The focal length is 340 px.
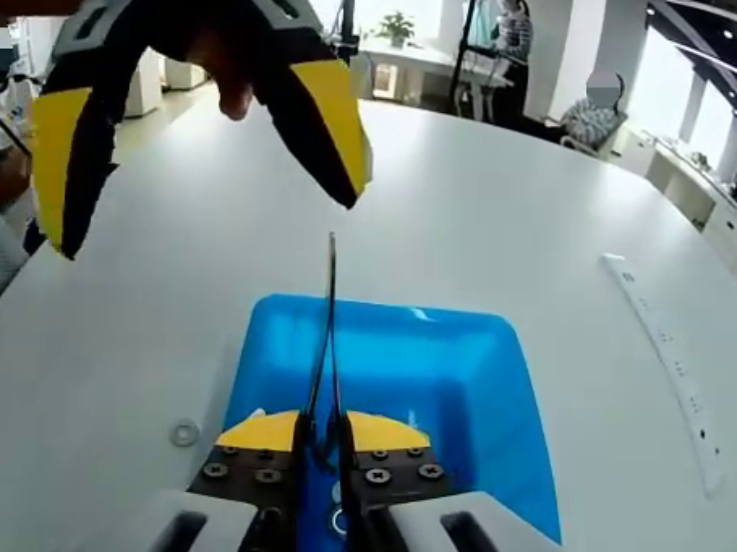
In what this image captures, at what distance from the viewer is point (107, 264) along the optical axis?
0.666 ft

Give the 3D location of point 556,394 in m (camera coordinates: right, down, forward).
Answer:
(0.125, 0.078, 0.192)

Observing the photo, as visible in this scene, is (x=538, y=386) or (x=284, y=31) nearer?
(x=284, y=31)

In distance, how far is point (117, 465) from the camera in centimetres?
11.2

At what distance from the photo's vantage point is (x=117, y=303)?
182 mm

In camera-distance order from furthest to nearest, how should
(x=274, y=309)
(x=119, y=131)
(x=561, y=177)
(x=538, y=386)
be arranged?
(x=119, y=131)
(x=561, y=177)
(x=538, y=386)
(x=274, y=309)

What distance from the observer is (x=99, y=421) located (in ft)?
0.408

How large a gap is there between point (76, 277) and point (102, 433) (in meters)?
0.133

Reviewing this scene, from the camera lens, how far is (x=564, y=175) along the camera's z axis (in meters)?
0.519

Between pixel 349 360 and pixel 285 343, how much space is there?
1.31 inches

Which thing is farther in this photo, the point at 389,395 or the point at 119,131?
the point at 119,131

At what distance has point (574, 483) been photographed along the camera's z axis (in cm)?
14.5

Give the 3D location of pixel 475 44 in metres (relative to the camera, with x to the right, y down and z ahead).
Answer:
(0.599, -1.184, 1.427)

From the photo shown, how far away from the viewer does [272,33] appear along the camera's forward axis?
9.0 cm

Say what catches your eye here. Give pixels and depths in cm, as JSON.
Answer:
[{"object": "blue container", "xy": [485, 382], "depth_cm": 16.1}, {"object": "tweezers", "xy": [326, 335], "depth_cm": 15.5}]

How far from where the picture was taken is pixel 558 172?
0.523m

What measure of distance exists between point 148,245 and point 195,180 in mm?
111

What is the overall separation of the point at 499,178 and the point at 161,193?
0.416m
